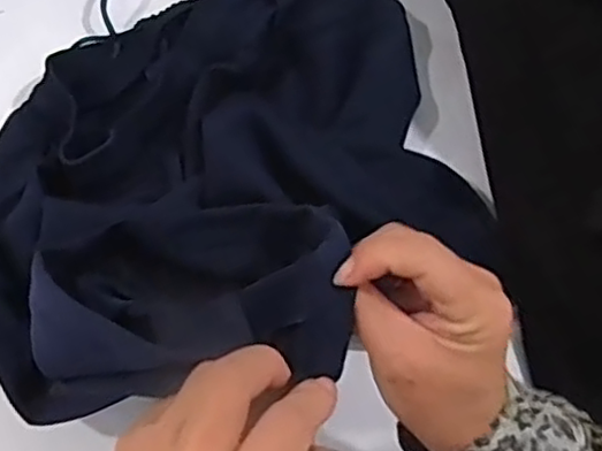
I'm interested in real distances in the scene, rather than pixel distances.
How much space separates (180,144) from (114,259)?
0.10 m

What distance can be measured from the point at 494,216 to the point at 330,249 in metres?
0.23

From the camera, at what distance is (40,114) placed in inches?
18.40

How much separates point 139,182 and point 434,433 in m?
0.24

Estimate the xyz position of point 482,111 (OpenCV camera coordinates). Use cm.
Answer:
(12.6, -8.3, 53.7)

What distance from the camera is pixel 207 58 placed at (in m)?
0.50

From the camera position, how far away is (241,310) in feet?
1.13

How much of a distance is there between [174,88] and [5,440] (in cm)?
25.6

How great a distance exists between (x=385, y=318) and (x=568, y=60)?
0.24 m

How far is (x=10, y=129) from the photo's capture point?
0.46 meters

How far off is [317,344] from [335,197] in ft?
0.59

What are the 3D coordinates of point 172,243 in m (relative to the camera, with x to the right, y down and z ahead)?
(-0.078, 0.011, 0.436)

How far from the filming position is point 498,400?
0.35 metres

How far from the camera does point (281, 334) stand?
0.32 m

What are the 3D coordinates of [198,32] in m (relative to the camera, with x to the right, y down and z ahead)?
(-0.073, -0.139, 0.505)

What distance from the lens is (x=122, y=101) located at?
492 mm

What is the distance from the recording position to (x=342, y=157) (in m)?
0.50

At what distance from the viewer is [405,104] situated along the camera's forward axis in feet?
1.78
